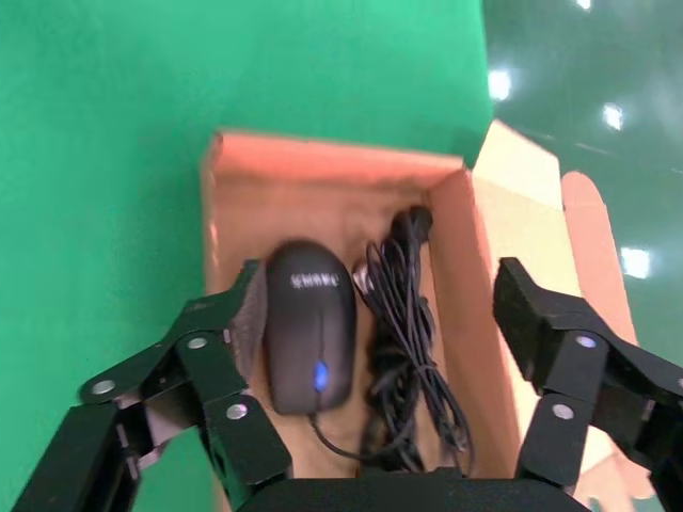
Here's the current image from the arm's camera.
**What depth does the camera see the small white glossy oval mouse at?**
The camera can't see the small white glossy oval mouse from here.

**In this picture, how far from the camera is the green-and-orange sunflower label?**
This image doesn't seem to have a green-and-orange sunflower label in it.

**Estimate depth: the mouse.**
About 28cm.

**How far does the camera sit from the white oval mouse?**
I can't find the white oval mouse in this picture.

